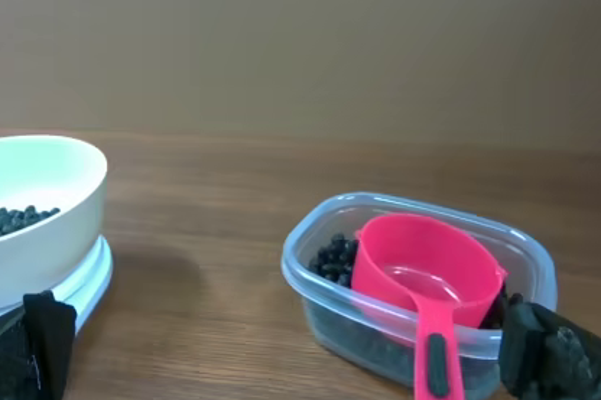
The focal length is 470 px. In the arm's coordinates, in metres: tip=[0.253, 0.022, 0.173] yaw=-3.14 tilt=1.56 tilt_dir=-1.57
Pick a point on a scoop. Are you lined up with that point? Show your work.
Scoop: at (425, 269)
Where the gripper would land if lowered vertically: below the picture
Gap right in the picture: about 0.093 m
Gap up in the picture: about 0.187 m
Picture right, in the arm's axes = (cos(yaw), sin(yaw)) = (cos(-3.14), sin(-3.14)) = (-1.000, -0.002)
Picture up, in the arm's axes = (-sin(yaw), cos(yaw)) = (0.002, -1.000)
Move = gap right * picture right + gap up * picture up = 0.093 * (-1.000, -0.002) + 0.187 * (0.002, -1.000) = (-0.093, -0.187) m
New position = tip + move = (0.253, 0.022) + (-0.093, -0.187) = (0.160, -0.165) m
Distance to move = sqrt((-0.093)^2 + (-0.187)^2) = 0.209 m
Lined up (within 0.02 m)? 0.209 >= 0.02, so no
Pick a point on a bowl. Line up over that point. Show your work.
Bowl: at (29, 169)
Where the gripper would land if lowered vertically: below the picture
Gap right in the picture: about -0.220 m
Gap up in the picture: about 0.277 m
Picture right, in the arm's axes = (cos(yaw), sin(yaw)) = (cos(-3.14), sin(-3.14)) = (-1.000, -0.002)
Picture up, in the arm's axes = (-sin(yaw), cos(yaw)) = (0.002, -1.000)
Move = gap right * picture right + gap up * picture up = -0.220 * (-1.000, -0.002) + 0.277 * (0.002, -1.000) = (0.221, -0.277) m
New position = tip + move = (0.253, 0.022) + (0.221, -0.277) = (0.474, -0.255) m
Distance to move = sqrt(0.221^2 + (-0.277)^2) = 0.354 m
Lined up already (within 0.02 m)? 0.354 >= 0.02, so no
